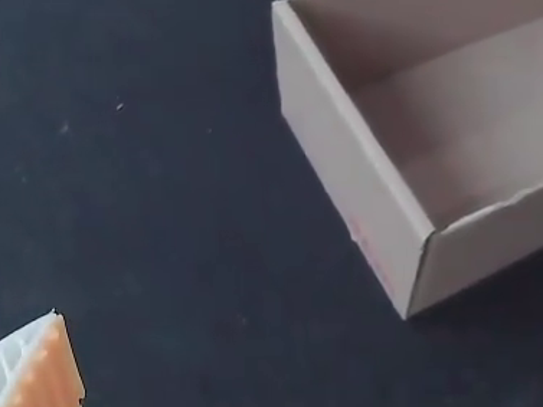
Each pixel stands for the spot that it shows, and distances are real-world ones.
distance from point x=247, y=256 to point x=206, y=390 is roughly 2.7 in
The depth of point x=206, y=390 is 13.6 in.
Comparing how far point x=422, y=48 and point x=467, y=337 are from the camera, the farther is point x=422, y=48.
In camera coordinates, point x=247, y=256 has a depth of 14.7 in.
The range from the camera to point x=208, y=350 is 13.9 in.
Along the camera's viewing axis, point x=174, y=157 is 15.9 in out.
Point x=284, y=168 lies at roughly 15.6 in from the camera.
